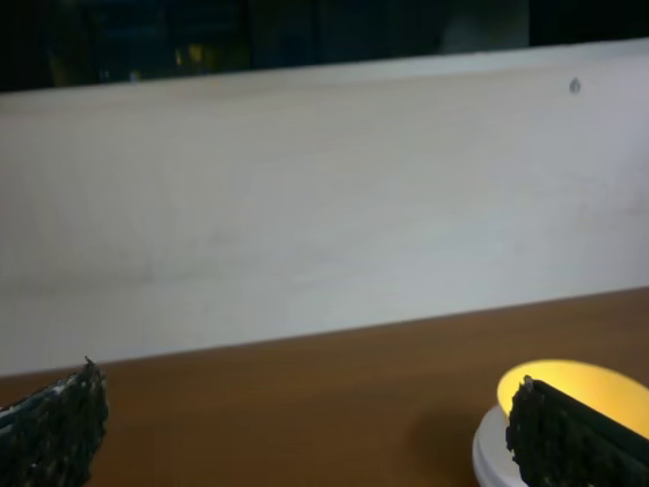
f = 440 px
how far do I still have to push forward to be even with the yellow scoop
207 mm
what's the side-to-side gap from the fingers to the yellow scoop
right by 249 mm
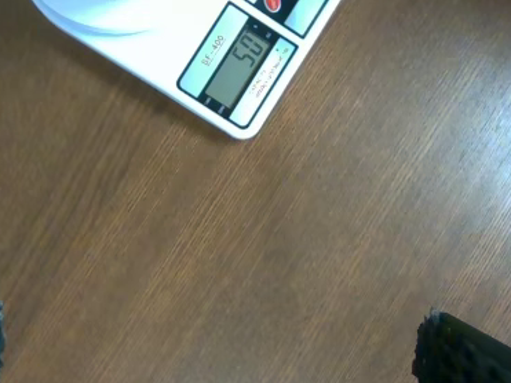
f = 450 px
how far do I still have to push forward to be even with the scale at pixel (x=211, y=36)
233 mm
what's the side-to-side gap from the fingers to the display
right by 21 mm
